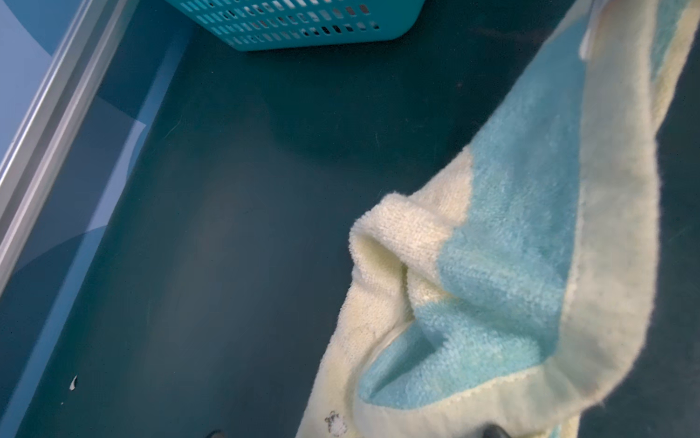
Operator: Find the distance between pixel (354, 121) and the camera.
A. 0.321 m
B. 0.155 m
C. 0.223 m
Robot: C. 0.223 m
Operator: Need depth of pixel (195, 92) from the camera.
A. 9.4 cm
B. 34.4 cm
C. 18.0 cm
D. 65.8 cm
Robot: B. 34.4 cm
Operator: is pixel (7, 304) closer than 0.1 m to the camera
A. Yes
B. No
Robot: B. No
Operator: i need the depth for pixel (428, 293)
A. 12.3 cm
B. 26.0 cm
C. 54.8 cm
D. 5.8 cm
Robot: A. 12.3 cm
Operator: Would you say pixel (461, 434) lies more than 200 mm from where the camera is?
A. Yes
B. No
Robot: B. No
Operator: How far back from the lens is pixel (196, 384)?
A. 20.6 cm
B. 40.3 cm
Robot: A. 20.6 cm
